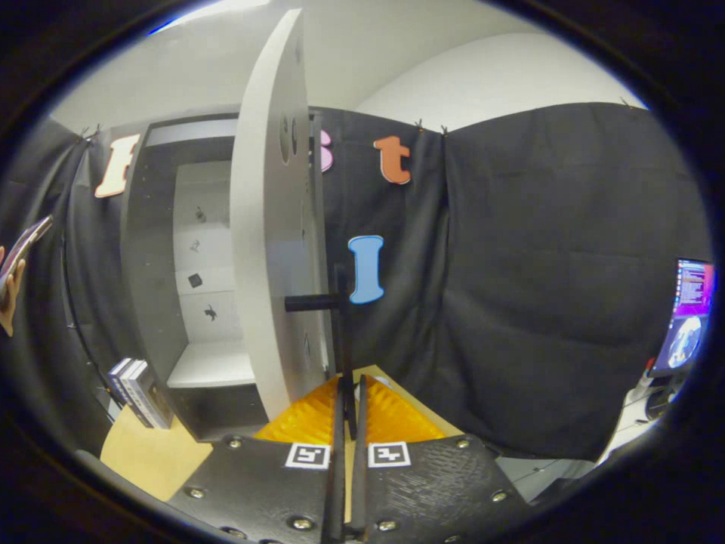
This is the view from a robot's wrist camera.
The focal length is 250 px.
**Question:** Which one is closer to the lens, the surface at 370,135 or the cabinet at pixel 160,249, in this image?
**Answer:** The cabinet at pixel 160,249

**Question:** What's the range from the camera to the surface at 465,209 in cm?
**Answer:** 73.8 centimetres

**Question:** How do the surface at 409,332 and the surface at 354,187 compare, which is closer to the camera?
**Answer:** The surface at 354,187

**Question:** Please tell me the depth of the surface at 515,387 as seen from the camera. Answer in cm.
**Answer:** 56.2 centimetres

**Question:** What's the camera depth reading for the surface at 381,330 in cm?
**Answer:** 77.6 centimetres

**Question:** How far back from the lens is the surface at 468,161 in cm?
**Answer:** 69.9 centimetres

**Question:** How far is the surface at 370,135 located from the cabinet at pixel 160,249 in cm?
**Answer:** 70.5 centimetres

